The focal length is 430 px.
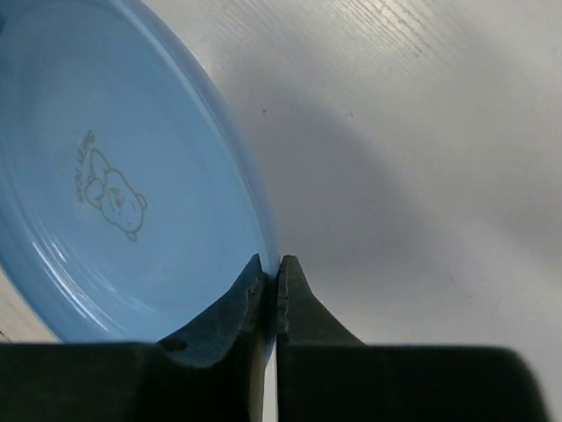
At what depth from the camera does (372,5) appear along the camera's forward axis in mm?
268

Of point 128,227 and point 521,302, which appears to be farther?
point 521,302

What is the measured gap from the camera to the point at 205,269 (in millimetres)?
176

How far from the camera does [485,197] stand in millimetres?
271

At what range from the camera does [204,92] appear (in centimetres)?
14.1

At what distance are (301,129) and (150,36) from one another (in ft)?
0.577

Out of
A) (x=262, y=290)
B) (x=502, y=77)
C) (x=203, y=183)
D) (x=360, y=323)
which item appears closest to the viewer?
(x=262, y=290)

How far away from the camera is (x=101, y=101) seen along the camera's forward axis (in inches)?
6.52

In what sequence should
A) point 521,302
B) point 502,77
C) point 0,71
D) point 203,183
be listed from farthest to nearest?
point 521,302 > point 502,77 > point 0,71 > point 203,183

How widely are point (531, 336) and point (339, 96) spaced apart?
20.7 cm

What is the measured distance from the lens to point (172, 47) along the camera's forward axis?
14.1 cm

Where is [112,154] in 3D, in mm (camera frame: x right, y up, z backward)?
(-69, 23, -175)

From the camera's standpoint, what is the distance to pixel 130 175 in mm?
175

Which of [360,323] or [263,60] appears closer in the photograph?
[263,60]

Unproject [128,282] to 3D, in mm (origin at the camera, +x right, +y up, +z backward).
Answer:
(-72, -33, -202)

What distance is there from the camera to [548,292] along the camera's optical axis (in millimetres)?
272

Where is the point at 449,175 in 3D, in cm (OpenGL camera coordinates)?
(11.0, 2.3, -27.5)

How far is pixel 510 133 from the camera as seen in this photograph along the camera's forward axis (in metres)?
0.258

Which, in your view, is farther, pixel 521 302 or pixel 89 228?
pixel 521 302

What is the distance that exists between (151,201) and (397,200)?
0.175 m

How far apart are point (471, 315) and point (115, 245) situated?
0.235 m

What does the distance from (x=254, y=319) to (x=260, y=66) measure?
24.6cm

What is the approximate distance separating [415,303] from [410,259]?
34mm
